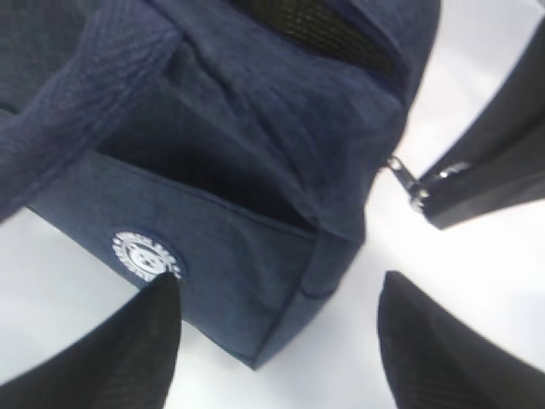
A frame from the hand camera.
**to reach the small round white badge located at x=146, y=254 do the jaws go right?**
no

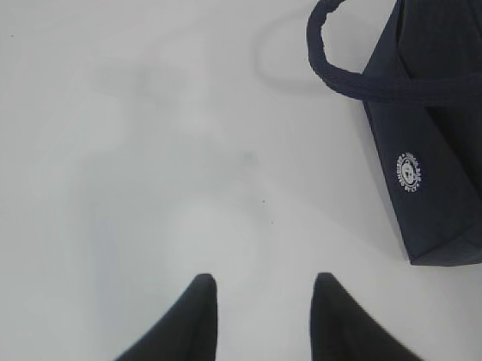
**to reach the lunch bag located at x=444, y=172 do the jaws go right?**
yes

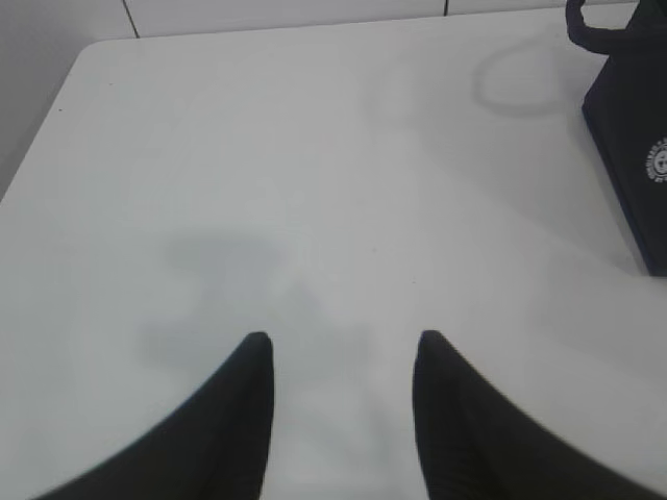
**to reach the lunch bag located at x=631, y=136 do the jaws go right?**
yes

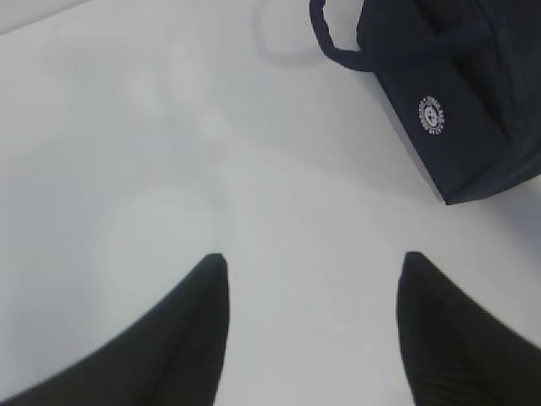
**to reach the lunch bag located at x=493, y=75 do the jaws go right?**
yes

